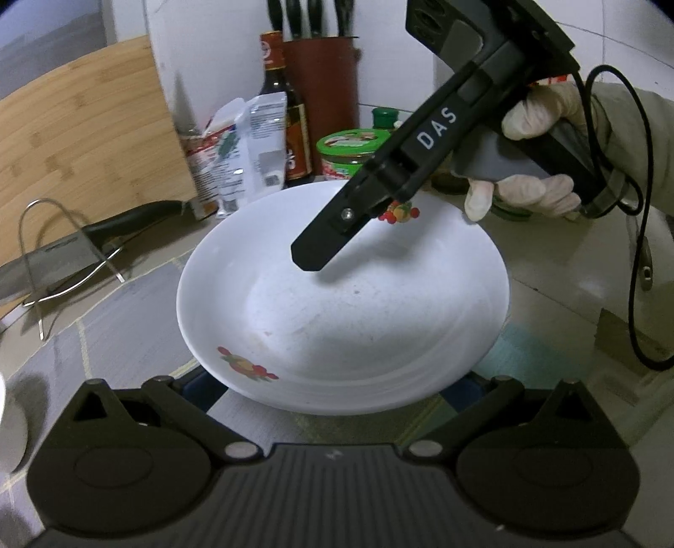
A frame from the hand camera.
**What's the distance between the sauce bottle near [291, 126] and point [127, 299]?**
30.3 cm

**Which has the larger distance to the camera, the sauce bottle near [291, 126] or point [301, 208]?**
The sauce bottle near [291, 126]

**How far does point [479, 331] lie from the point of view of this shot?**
12.9 cm

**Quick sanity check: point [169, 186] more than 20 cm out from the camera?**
Yes

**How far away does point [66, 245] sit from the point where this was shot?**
25.8 cm

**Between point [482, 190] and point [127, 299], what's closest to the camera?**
Point [482, 190]

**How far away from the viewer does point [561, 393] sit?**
7.0 cm

